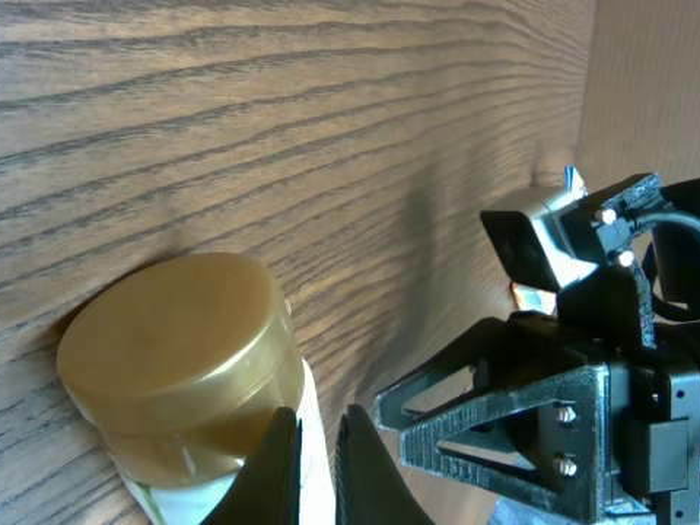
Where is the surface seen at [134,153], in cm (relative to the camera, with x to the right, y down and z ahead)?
(-5.3, -2.7, 11.2)

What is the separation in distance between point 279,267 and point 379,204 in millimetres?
73

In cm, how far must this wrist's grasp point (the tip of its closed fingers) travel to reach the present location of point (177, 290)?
4.3

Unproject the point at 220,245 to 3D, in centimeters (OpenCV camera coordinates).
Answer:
(-3.9, -0.5, 14.0)

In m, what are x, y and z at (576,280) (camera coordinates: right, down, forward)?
(0.091, 0.007, 0.199)

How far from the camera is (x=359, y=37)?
0.612 ft

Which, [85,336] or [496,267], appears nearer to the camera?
[85,336]

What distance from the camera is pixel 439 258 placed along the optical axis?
29.5 cm

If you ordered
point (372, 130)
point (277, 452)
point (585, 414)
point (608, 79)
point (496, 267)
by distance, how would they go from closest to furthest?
point (277, 452) < point (585, 414) < point (372, 130) < point (496, 267) < point (608, 79)

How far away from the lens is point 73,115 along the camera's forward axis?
0.098 metres

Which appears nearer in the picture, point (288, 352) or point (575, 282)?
point (288, 352)

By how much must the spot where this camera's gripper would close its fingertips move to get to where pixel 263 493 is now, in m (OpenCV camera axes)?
(-0.002, -0.003, -0.033)

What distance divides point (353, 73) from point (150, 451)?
0.153m

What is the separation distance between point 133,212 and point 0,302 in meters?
0.036

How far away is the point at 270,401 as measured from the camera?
9.8cm

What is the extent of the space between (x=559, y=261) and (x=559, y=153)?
0.424 metres

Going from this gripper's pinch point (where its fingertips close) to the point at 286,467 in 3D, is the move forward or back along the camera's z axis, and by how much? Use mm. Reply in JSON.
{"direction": "back", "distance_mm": 25}

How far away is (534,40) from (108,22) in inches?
15.40

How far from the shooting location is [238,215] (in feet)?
0.474

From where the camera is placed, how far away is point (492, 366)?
233mm

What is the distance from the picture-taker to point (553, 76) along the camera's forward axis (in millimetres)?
486

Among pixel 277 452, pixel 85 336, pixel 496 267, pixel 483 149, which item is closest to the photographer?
pixel 277 452

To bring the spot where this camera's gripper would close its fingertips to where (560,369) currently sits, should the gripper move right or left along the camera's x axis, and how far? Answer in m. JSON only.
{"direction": "right", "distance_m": 0.089}

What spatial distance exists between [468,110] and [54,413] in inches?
10.79

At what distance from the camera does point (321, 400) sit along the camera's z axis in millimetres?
203

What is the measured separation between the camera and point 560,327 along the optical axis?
8.85 inches

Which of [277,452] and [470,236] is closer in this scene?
[277,452]
